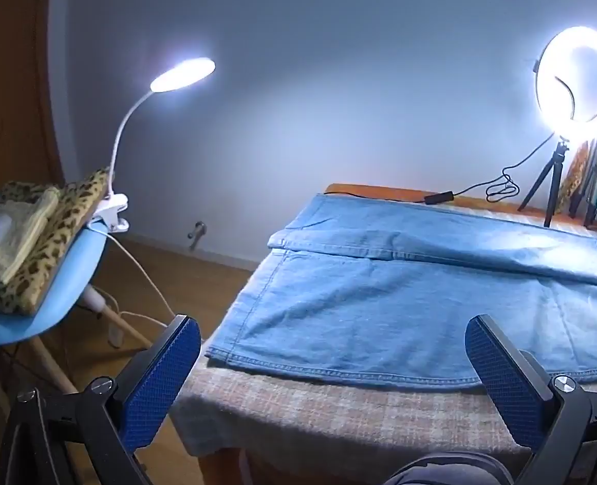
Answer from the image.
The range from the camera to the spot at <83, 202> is 40.4 centimeters.
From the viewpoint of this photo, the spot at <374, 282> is 40.0 centimeters away.
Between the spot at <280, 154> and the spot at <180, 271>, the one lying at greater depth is the spot at <180, 271>.
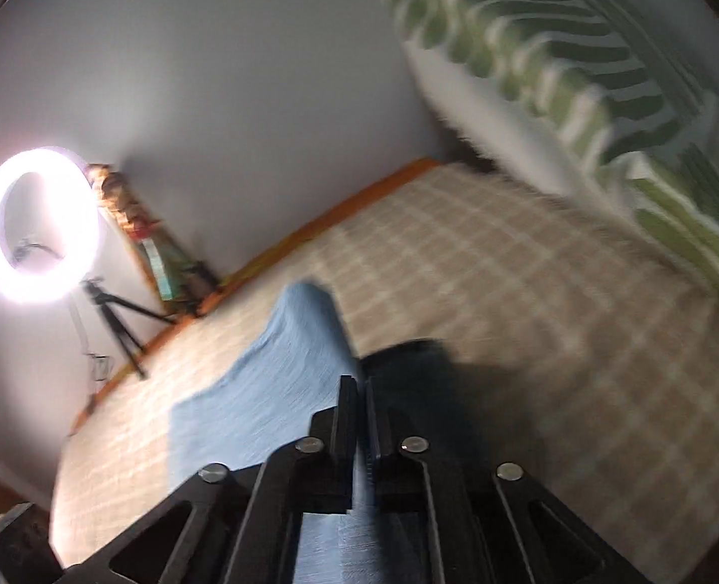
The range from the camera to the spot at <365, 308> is 31.7 centimeters.
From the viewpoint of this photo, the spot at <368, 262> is 36.9 centimeters away.
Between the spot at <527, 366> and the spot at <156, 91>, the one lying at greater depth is the spot at <156, 91>.
